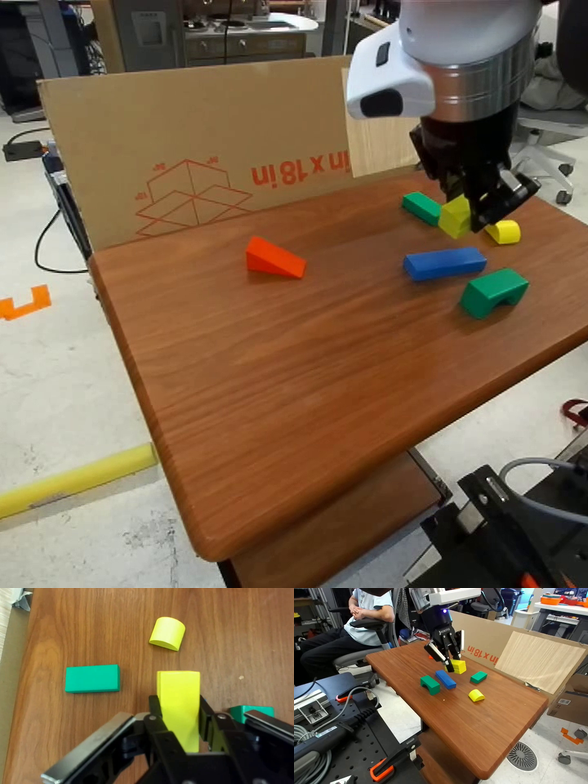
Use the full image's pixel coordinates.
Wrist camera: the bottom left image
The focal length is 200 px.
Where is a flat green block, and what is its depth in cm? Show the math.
Position in the image: (92, 679)
Opposite edges: (65, 680), (120, 678)
Span in pixels = sqrt((120 - 65)^2 + (680 - 678)^2) = 55 px
Physical span: about 6.1 cm
Distance from the camera = focal length * physical span / span in pixels = 200 * 6.1 / 55 = 22.2 cm
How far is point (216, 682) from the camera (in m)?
0.23
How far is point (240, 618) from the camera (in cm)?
24.2
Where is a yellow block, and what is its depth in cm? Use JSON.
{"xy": [179, 709], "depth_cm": 15.2}
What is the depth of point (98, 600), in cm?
26.5
